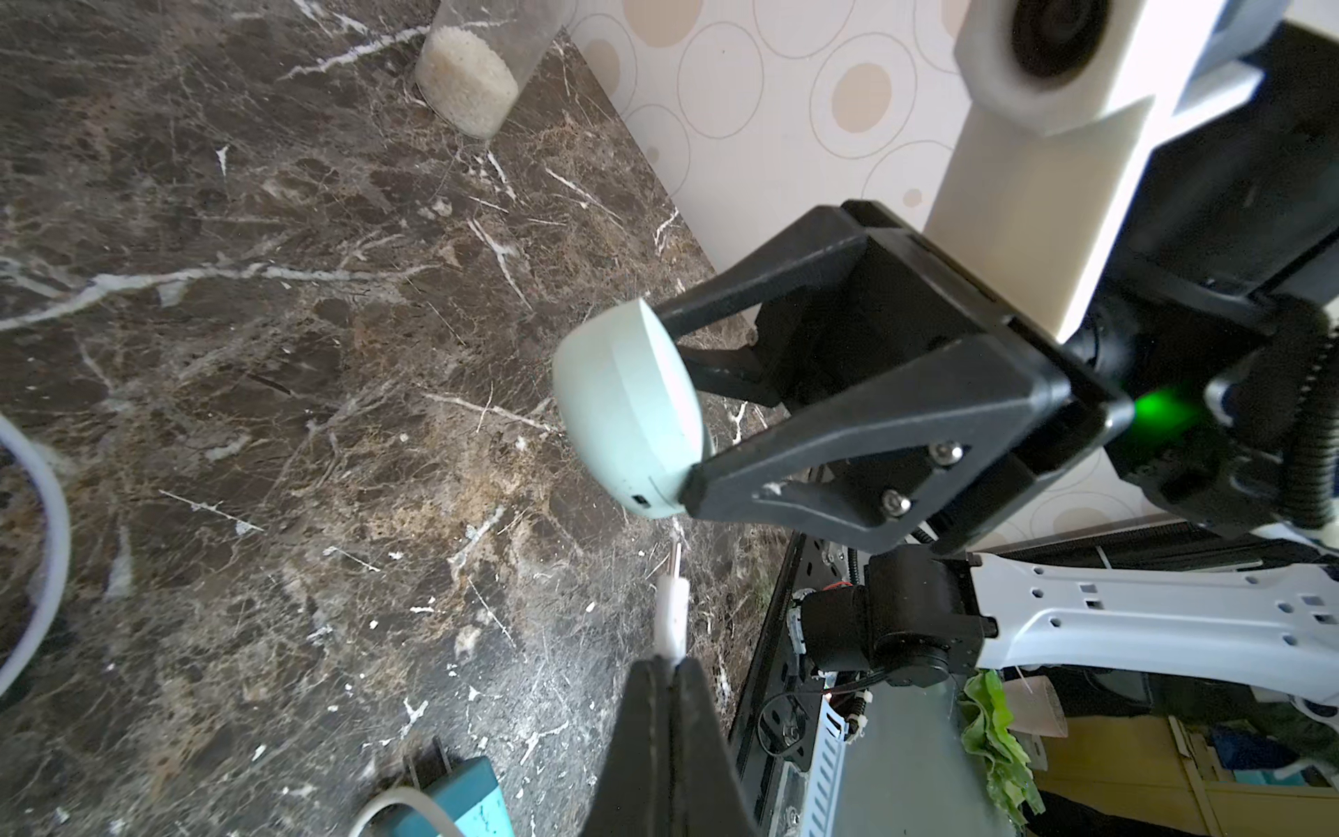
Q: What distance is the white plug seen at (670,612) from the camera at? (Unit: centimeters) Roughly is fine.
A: Roughly 10 cm.
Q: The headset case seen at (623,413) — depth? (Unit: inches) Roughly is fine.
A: Roughly 4 in.
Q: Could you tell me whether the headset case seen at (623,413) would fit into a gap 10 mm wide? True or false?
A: False.
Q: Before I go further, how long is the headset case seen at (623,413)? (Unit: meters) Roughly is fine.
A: Roughly 0.05 m.
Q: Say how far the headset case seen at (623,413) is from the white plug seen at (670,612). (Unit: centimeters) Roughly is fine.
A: Roughly 4 cm.
